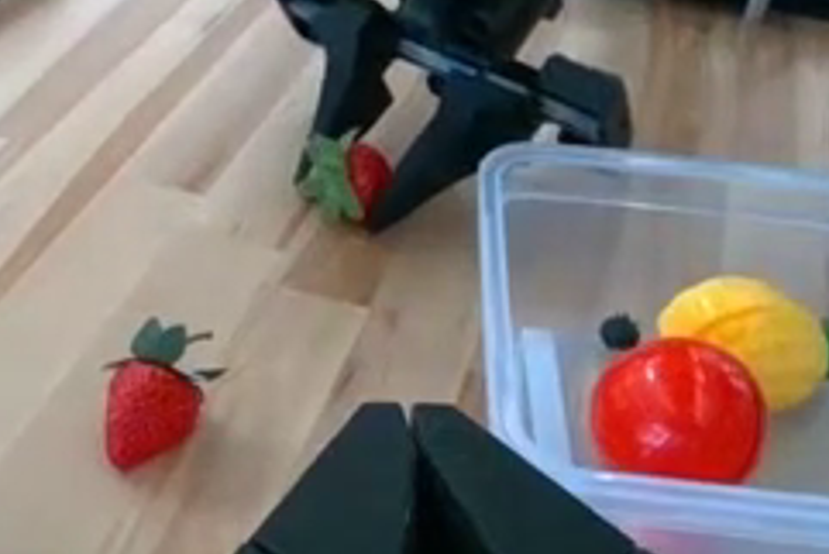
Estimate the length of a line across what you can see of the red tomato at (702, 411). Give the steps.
Real size ≈ 5.5 cm
Endpoints: (592, 398), (766, 419)
Size in the image = √((766 - 592)² + (419 - 398)²) = 175 px
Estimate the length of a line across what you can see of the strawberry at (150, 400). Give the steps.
Real size ≈ 5.3 cm
Endpoints: (117, 467), (185, 332)
Size in the image = √((185 - 117)² + (467 - 332)²) = 151 px
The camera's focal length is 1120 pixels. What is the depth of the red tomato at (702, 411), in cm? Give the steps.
Distance from the camera = focal length × real size / size in the image = 1120 × 5.5 / 175 = 35.2 cm
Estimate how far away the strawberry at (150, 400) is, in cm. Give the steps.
Distance from the camera = focal length × real size / size in the image = 1120 × 5.3 / 151 = 39.3 cm
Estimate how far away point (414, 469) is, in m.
0.089
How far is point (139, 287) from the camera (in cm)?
44.3
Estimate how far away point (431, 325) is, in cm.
43.6
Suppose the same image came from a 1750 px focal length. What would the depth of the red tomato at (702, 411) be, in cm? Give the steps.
Distance from the camera = focal length × real size / size in the image = 1750 × 5.5 / 175 = 55.0 cm
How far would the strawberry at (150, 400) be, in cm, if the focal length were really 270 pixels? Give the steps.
Distance from the camera = focal length × real size / size in the image = 270 × 5.3 / 151 = 9.5 cm
